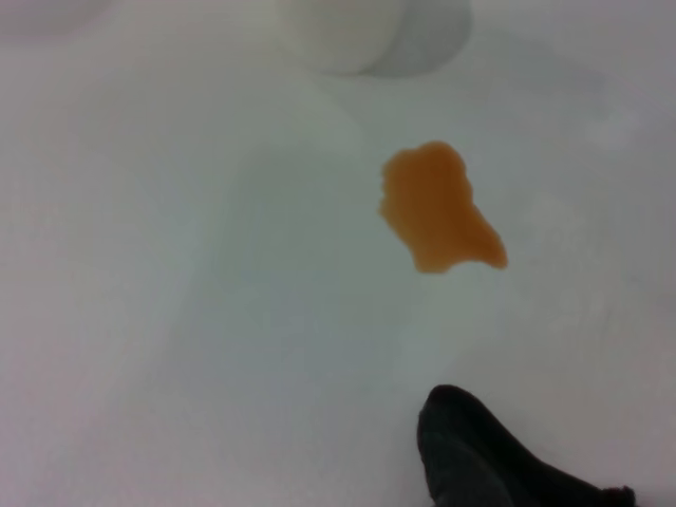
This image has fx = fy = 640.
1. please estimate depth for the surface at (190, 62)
Its depth is about 26.8 cm.
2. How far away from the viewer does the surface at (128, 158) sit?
Around 24.7 cm.
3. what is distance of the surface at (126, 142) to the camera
Approximately 25.0 cm.
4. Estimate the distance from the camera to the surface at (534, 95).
Approximately 27.1 cm.
